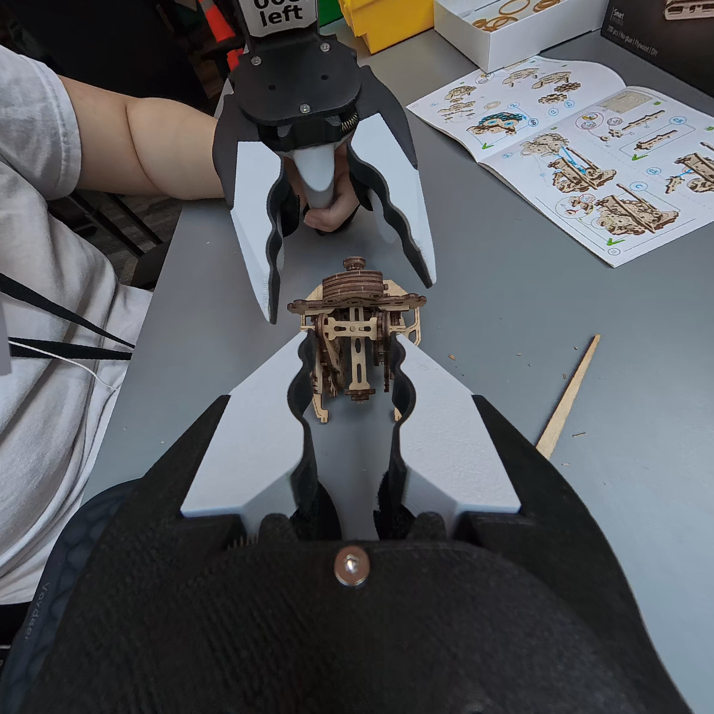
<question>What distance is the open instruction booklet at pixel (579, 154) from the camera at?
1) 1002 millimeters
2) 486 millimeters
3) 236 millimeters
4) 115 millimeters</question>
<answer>3)</answer>
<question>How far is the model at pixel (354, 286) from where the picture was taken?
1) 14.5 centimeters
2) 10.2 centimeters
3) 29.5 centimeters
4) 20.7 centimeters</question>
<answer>1)</answer>
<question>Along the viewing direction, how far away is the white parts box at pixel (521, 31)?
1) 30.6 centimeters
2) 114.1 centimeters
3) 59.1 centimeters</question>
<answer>1)</answer>
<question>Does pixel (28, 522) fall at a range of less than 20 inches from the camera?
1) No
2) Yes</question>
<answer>2)</answer>
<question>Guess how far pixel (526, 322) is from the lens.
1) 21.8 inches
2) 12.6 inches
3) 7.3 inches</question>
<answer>3)</answer>
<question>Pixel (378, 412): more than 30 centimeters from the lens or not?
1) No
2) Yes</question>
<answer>1)</answer>
